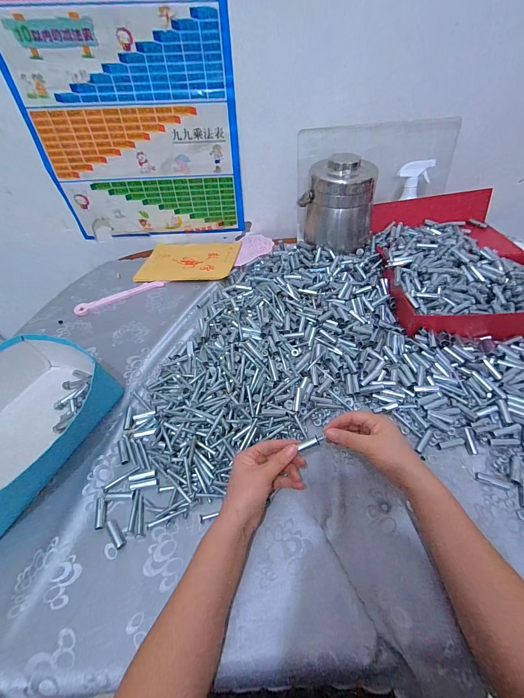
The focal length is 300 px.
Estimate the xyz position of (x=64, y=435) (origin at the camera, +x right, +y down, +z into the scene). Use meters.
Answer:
(-0.285, 0.126, 0.438)

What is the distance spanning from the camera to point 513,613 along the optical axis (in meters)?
0.277

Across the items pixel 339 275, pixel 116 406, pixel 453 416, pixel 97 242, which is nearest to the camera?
pixel 453 416

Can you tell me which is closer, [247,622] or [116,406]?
[247,622]

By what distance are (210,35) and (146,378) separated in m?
0.679

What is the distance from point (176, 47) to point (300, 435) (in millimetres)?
784

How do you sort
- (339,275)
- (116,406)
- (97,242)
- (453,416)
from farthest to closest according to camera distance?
(97,242), (339,275), (116,406), (453,416)

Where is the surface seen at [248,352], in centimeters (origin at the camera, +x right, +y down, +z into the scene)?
(-2.4, 0.7, 53.5)

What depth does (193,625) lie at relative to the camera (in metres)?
0.296

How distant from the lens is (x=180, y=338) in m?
0.635

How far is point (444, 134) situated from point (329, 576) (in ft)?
3.055

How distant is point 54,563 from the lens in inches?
15.03

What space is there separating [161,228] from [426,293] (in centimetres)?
71.3

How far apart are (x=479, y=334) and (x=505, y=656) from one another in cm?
47.3

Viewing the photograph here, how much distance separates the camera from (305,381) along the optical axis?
0.510 metres

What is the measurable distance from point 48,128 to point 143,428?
713 millimetres

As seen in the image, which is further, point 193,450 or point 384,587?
point 193,450

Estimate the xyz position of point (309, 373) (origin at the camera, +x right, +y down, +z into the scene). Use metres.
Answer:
(0.085, 0.044, 0.534)

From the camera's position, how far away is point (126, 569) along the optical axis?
375 mm

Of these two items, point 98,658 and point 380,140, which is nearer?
point 98,658

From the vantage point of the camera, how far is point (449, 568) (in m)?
0.313

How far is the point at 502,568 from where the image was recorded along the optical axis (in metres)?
0.297

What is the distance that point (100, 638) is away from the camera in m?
0.335
